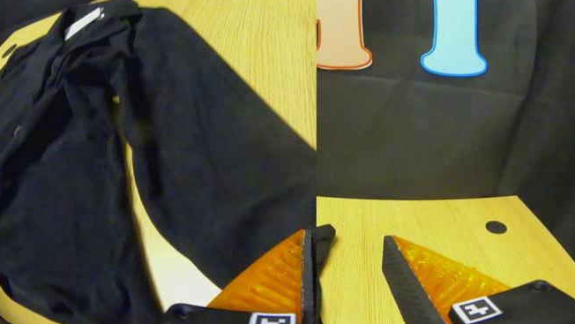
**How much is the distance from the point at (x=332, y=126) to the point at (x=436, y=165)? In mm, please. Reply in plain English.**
Straight-line distance, the point at (x=332, y=126) to the point at (x=436, y=165): 287 mm.

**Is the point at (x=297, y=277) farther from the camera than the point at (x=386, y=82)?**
no

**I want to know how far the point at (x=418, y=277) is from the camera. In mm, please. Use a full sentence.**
The point at (x=418, y=277) appears at a camera distance of 89 mm.

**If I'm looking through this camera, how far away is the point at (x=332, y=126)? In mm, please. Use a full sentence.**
In camera coordinates, the point at (x=332, y=126) has a depth of 692 mm.

